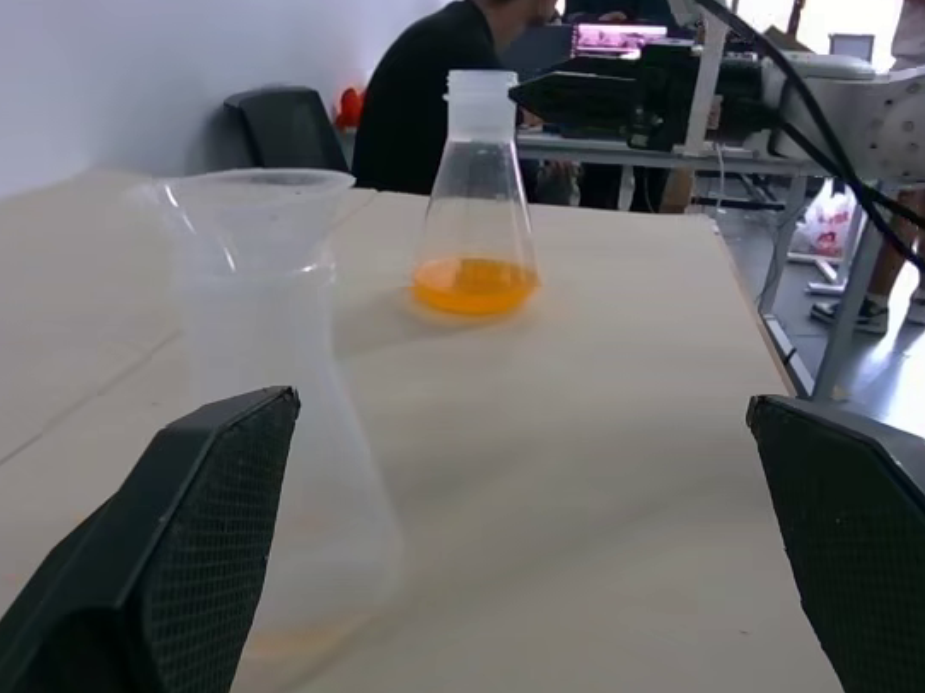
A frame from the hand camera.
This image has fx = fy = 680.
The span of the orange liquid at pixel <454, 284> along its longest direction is 8.5 centimetres.
